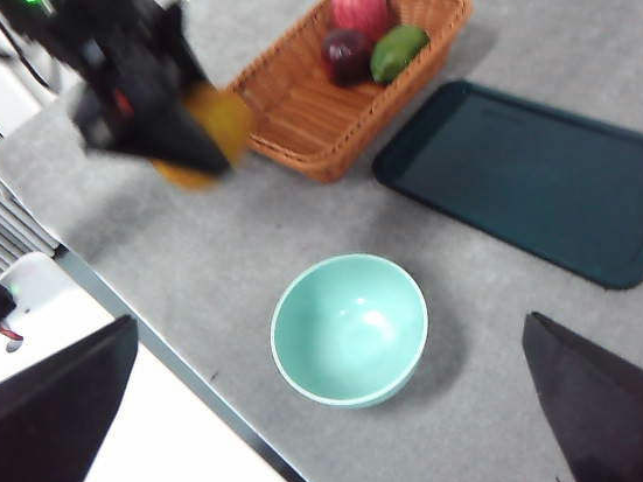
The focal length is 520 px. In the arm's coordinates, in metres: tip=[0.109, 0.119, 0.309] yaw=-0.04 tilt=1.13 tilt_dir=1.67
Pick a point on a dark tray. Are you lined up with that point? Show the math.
Dark tray: at (537, 180)
Spot straight below the gripper: below the picture
Error right in the picture: about 0.119 m
Error up in the picture: about 0.286 m
Picture right, in the arm's axes = (cos(yaw), sin(yaw)) = (cos(-0.04), sin(-0.04)) = (0.999, -0.040)
Picture up, in the arm's axes = (-sin(yaw), cos(yaw)) = (0.040, 0.999)
Move = error right * picture right + error up * picture up = 0.119 * (0.999, -0.040) + 0.286 * (0.040, 0.999) = (0.130, 0.281) m
Goal = tip + move = (0.109, 0.119) + (0.130, 0.281) = (0.239, 0.400) m
Distance to move = sqrt(0.130^2 + 0.281^2) = 0.310 m
Lined up (within 0.02 m)? 0.310 >= 0.02, so no
